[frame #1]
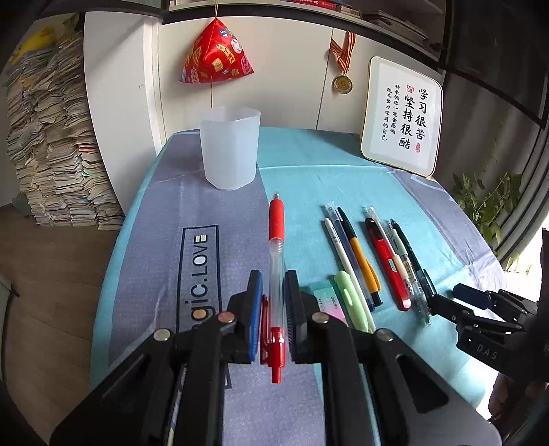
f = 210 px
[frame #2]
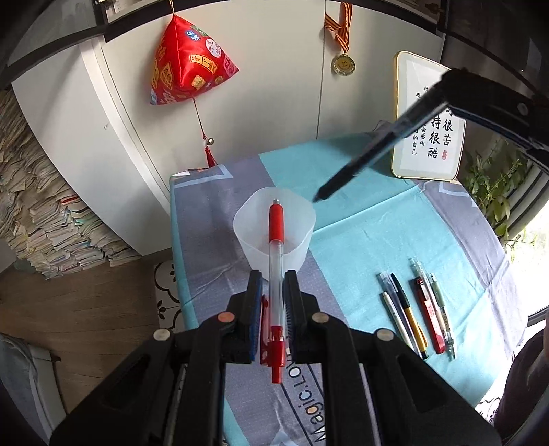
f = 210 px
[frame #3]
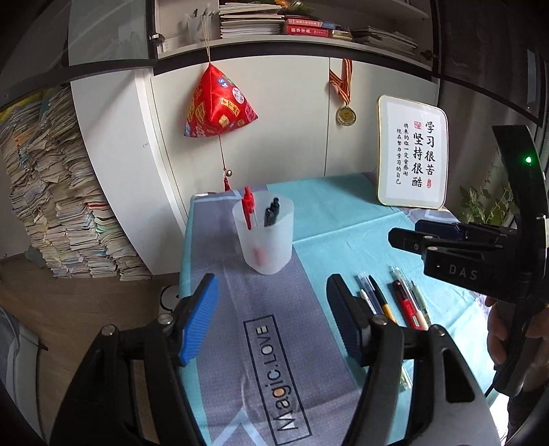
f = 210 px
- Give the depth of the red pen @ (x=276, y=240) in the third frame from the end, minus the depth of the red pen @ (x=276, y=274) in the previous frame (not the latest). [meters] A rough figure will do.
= 0.02
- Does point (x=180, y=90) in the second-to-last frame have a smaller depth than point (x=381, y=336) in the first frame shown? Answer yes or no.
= no
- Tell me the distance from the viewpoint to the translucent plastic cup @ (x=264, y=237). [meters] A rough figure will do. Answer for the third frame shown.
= 0.25
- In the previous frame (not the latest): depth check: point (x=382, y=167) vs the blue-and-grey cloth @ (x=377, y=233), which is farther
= point (x=382, y=167)
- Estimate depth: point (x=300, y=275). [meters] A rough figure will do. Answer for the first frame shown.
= 0.19
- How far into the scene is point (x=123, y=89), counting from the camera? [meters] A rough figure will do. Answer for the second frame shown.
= 0.31
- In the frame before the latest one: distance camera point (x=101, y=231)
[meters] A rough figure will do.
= 0.65
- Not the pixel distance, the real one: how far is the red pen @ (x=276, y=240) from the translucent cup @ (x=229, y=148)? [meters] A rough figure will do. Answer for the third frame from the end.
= 0.14
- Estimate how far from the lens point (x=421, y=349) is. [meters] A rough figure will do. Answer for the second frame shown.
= 0.18
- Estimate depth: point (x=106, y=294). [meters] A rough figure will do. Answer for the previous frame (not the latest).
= 0.73
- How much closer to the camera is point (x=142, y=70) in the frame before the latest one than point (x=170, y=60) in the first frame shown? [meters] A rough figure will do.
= 0.12
